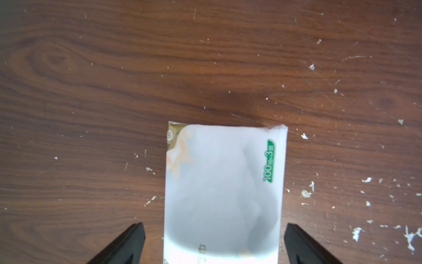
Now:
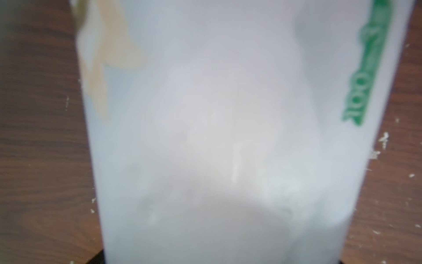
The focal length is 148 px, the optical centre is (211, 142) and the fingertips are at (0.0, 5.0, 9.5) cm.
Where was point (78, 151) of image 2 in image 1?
[128, 194]
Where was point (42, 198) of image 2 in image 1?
[101, 225]
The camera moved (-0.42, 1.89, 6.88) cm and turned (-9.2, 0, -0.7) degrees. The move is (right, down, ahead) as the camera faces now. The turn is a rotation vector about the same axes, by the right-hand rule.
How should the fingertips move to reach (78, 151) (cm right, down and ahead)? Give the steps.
Same point in image 1: (128, 194)
Lens distortion: small
Without the rotation = (128, 194) rotated by (9.2, 0, 0.7) degrees = (131, 168)
Disparity in x = 131 - 78 = 53 px
Pixels from centre = 131 - 211 = -80 px
Depth = (focal length * move right - pixels from centre * move ahead) / disparity = (148 * (-0.42) - (-80) * 6.88) / 53 = (-62.16 - (-550.4)) / 53 = 488.24 / 53 = 9.2 cm
Right of the camera = (x - centre x) * depth / focal length = (78 - 211) * 9.2 / 148 = -8.3 cm
Down from the camera = (y - centre y) * depth / focal length = (151 - 142) * 9.2 / 148 = 0.6 cm
Offset = (right, down, depth) - fingertips = (-8.3, 0.6, 9.2) - (0.0, 5.0, 9.5) = (-8.3, -4.4, -0.3) cm
Would the fingertips close on that exact spot? no
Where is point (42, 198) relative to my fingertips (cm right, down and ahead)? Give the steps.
Same point in image 1: (101, 225)
Lens distortion: small
Without the rotation = (101, 225) rotated by (9.2, 0, 0.7) degrees = (108, 195)
Disparity in x = 108 - 42 = 66 px
Pixels from centre = 108 - 211 = -103 px
Depth = (focal length * move right - pixels from centre * move ahead) / disparity = (148 * (-0.42) - (-103) * 6.88) / 66 = (-62.16 - (-708.64)) / 66 = 646.48 / 66 = 9.8 cm
Right of the camera ≈ -11.2 cm
Down from the camera ≈ 3.4 cm
Offset = (right, down, depth) - fingertips = (-11.2, 3.4, 9.8) - (0.0, 5.0, 9.5) = (-11.2, -1.6, 0.3) cm
Would the fingertips close on that exact spot? no
